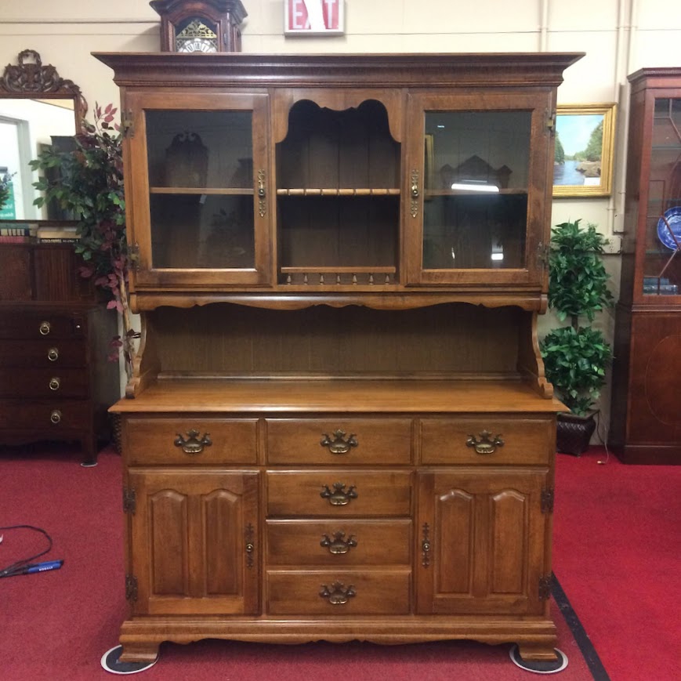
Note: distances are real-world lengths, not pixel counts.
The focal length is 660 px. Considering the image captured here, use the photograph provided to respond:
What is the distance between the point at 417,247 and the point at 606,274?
2144 mm

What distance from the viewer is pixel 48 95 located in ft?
12.2

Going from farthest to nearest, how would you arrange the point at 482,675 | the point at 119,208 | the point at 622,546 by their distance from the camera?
the point at 119,208 → the point at 622,546 → the point at 482,675

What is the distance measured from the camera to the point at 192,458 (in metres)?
2.00

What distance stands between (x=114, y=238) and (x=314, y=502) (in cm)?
213

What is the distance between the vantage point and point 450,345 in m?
2.37

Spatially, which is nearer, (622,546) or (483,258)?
(483,258)

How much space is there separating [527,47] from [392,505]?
2.79m

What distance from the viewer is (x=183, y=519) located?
6.64ft

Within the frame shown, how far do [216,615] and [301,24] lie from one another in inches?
118

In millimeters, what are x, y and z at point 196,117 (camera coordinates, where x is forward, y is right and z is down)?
(2049, -448, -694)

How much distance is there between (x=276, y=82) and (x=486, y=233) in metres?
0.81

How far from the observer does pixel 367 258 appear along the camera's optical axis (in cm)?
230

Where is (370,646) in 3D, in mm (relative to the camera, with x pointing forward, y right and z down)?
(2117, 96, 984)

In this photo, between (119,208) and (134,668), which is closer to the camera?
(134,668)

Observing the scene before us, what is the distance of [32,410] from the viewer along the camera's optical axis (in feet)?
12.0

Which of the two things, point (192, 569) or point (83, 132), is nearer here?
point (192, 569)

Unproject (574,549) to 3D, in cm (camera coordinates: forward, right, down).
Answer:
(277, 99, 88)

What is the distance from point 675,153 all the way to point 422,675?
3.03 metres

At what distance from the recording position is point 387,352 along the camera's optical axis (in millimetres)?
2389

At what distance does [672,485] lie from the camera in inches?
135

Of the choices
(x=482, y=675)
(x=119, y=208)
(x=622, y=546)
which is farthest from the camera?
(x=119, y=208)

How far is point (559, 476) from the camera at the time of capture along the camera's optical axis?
3.56 m
